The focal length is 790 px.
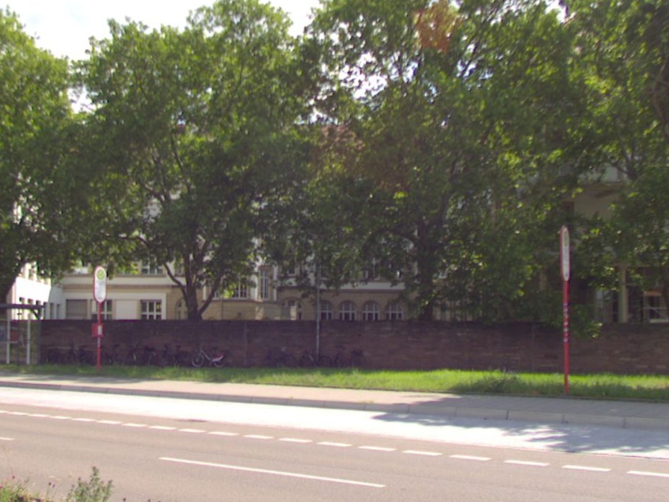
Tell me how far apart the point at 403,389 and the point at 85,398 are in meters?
8.23

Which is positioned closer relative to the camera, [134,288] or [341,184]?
[341,184]

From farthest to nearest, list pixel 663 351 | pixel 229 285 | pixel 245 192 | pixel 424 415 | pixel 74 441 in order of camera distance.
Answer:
1. pixel 229 285
2. pixel 663 351
3. pixel 245 192
4. pixel 424 415
5. pixel 74 441

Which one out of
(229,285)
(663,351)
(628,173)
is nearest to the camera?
(663,351)

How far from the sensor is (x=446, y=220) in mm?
39922

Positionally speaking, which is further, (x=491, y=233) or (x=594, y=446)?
(x=491, y=233)

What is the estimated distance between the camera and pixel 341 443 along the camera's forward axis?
38.9 feet

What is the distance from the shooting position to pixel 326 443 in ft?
38.7

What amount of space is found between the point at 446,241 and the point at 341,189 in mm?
10294

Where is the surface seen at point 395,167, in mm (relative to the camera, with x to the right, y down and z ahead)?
(2293, -3140, 31906)

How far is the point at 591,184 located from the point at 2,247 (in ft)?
95.1

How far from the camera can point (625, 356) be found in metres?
37.0

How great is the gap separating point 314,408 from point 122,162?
23.8 m

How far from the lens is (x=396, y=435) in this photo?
13.1 meters

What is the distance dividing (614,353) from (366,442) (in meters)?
27.6

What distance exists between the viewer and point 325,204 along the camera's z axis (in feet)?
105

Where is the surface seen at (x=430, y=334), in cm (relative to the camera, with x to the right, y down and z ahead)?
(425, 375, 3691)

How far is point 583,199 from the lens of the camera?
167 feet

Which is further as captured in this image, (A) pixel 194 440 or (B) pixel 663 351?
(B) pixel 663 351

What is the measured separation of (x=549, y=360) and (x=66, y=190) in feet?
73.5

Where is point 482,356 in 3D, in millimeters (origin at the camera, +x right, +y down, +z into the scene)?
(6570, 4673, 36815)

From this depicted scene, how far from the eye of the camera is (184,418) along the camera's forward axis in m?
15.7

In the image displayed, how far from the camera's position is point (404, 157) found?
2992 cm
